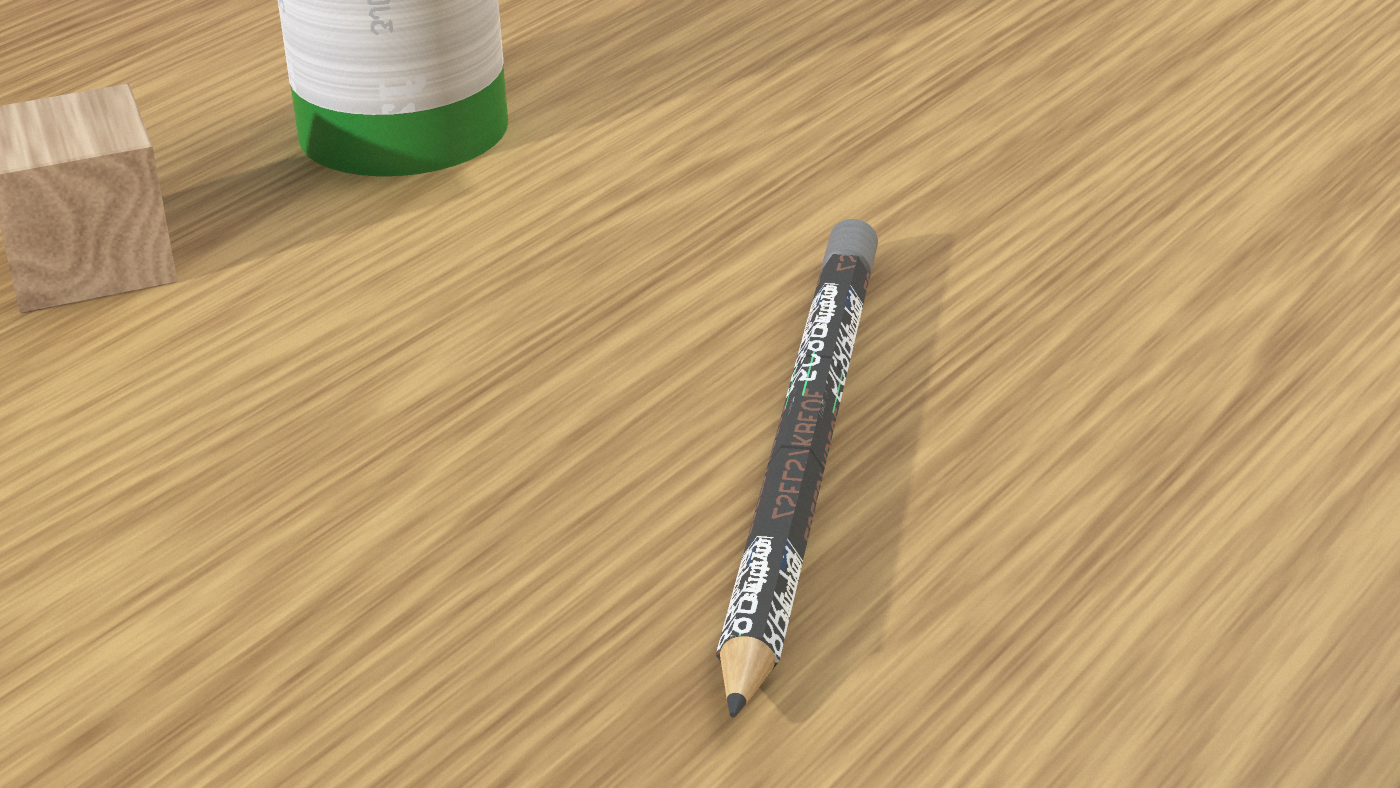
Operator: When you look at this picture and think about how far things are from the camera, which would you say is nearer, the cube @ (81,199) or the pencil @ (795,468)?
Robot: The pencil
Operator: Which object, pixel (1061,569) or pixel (347,42), has more distance to the camera?
Robot: Pixel (347,42)
Operator: Looking at this photo, what's the depth of pixel (443,493)?
Robot: 15.1 inches
Operator: What's the depth of pixel (331,160) in this frame?
Robot: 19.2 inches
Operator: Which one's further back, pixel (818,657) or pixel (409,117)?
Robot: Pixel (409,117)
